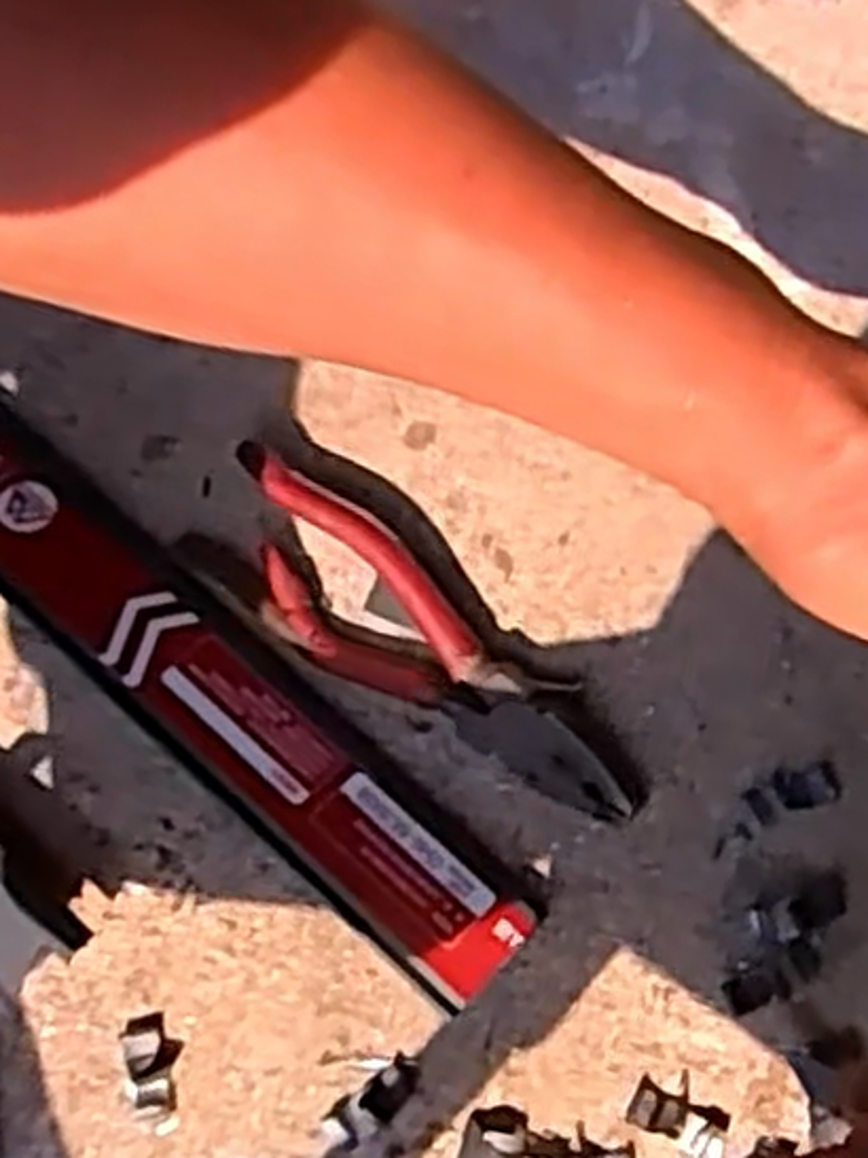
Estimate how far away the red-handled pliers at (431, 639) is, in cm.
54.6
